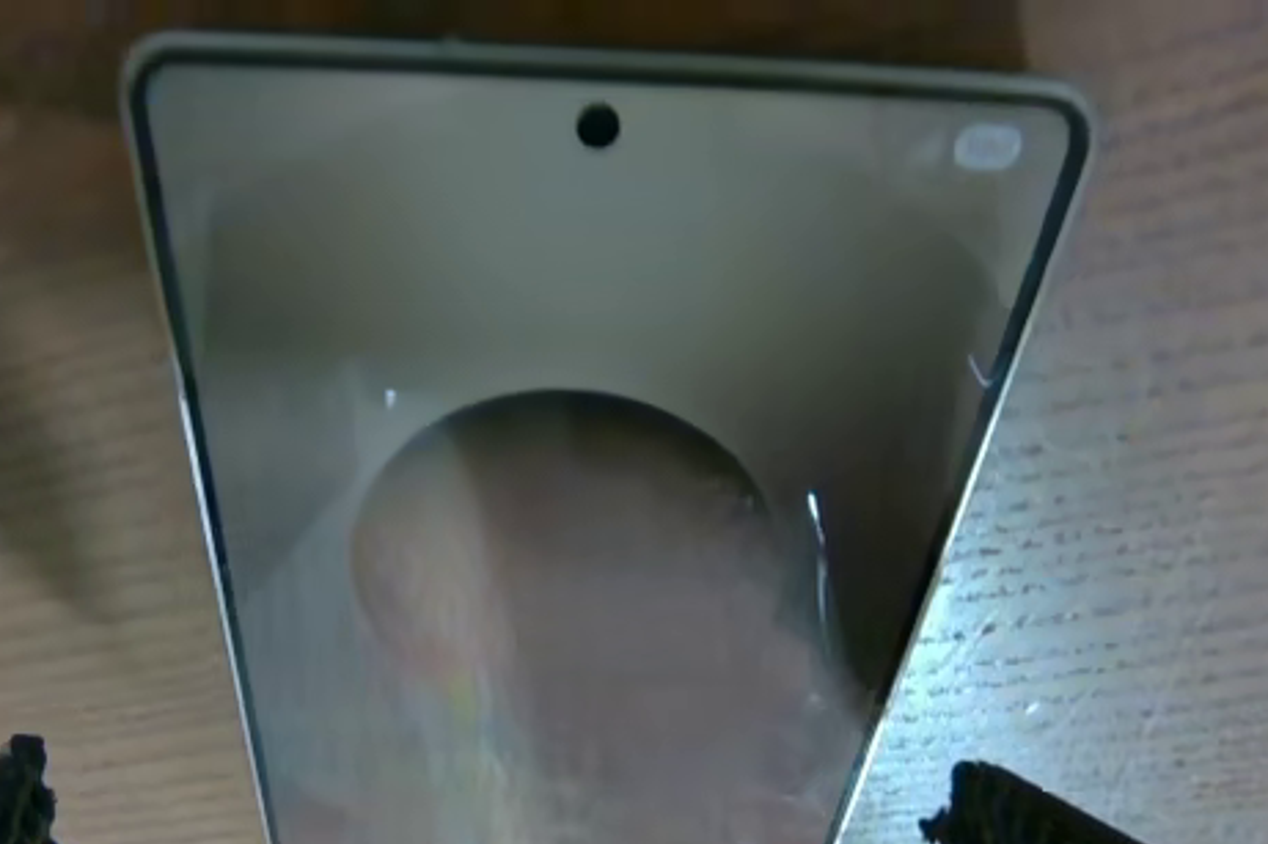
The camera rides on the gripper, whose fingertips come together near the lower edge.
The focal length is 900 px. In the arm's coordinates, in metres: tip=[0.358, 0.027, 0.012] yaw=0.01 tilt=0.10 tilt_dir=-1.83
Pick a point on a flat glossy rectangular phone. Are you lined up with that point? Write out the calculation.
Flat glossy rectangular phone: pixel (595, 551)
Spot straight below the gripper: (516, 702)
Error right in the image ≈ 0.008 m
Error up in the image ≈ 0.024 m
Image right, in the arm's axes = (cos(yaw), sin(yaw)) = (cos(0.01), sin(0.01)) = (1.000, 0.010)
Image up, in the arm's axes = (-sin(yaw), cos(yaw)) = (-0.010, 1.000)
Move = error right · image right + error up · image up = 0.008 · (1.000, 0.010) + 0.024 · (-0.010, 1.000) = (0.008, 0.024) m
Goal = tip + move = (0.358, 0.027) + (0.008, 0.024) = (0.366, 0.051) m
Distance to move = √(0.008² + 0.024²) = 0.025 m
Lined up (within 0.02 m)? 0.025 ≥ 0.02, so no
